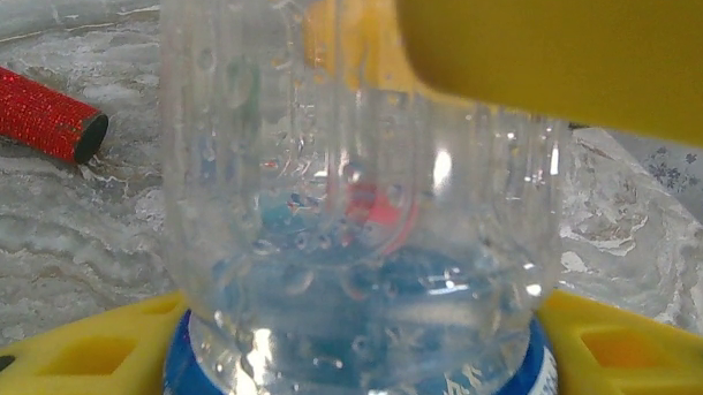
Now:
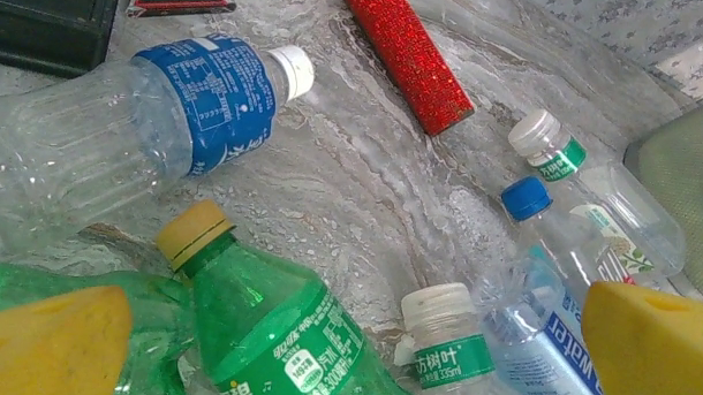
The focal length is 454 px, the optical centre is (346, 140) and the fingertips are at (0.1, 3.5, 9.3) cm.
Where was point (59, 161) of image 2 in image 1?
out of view
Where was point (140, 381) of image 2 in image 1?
out of view
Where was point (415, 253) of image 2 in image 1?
[110, 299]
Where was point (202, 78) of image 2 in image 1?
out of view
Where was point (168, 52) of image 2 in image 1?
out of view
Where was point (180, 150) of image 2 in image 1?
out of view
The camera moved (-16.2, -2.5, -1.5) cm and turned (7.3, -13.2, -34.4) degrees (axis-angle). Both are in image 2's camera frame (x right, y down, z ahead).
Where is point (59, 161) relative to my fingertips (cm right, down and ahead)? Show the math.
Same point in image 1: out of view, so can't triangulate
Depth by eye ≈ 16.0 cm
Right of the camera ≈ -10.3 cm
Down from the camera ≈ 0.8 cm
Offset = (right, down, depth) - fingertips = (-10.3, 0.8, 16.0) - (0.1, 3.5, 9.3) = (-10.4, -2.7, 6.7) cm
Would the fingertips close on that exact spot? no
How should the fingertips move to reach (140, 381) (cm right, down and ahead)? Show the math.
Same point in image 1: out of view, so can't triangulate
Depth by eye ≈ 15.2 cm
Right of the camera ≈ -7.0 cm
Down from the camera ≈ 8.2 cm
Offset = (right, down, depth) - fingertips = (-7.0, 8.2, 15.2) - (0.1, 3.5, 9.3) = (-7.1, 4.7, 5.9) cm
Would the fingertips close on that exact spot? no
